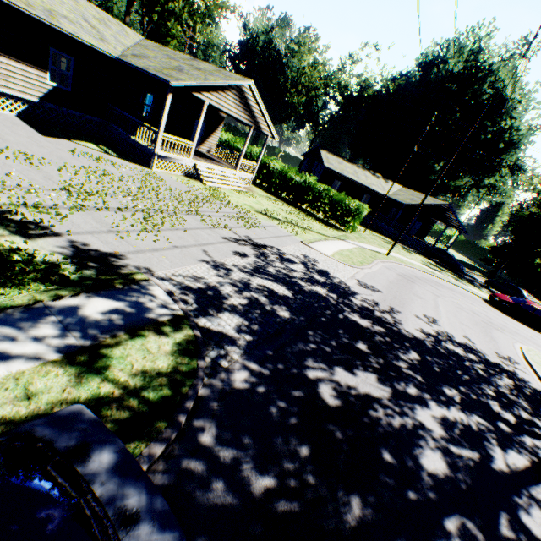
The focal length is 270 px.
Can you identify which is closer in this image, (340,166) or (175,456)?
(175,456)

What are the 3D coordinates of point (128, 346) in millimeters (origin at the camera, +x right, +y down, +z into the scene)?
(-2380, 1272, 4547)

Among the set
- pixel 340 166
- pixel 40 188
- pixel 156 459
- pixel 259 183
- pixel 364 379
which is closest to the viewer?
pixel 156 459

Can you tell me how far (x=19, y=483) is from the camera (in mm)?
1784

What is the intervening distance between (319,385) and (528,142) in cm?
6598

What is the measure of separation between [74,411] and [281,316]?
544 cm

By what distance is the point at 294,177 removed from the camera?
83.9 ft

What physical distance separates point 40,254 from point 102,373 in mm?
3485

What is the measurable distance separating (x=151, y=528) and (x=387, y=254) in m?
23.1

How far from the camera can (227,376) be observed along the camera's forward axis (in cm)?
496

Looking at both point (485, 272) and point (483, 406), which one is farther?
point (485, 272)

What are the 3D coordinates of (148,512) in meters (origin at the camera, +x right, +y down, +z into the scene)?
(-0.93, 1.85, 2.06)

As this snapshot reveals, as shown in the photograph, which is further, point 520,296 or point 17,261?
point 520,296

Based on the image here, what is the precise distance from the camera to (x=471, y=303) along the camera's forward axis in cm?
2034

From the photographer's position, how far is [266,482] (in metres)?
3.69

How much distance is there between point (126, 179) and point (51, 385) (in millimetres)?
10849

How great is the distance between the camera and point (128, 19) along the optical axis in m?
34.5

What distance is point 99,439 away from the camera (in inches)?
91.5

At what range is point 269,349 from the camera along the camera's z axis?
609 cm

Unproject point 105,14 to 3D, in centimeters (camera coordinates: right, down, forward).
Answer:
(-1077, -1666, 1762)

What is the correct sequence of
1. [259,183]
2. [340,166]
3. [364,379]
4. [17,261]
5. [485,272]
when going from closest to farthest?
[17,261], [364,379], [259,183], [340,166], [485,272]

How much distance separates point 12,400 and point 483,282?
4462cm

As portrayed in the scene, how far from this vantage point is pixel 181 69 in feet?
49.7
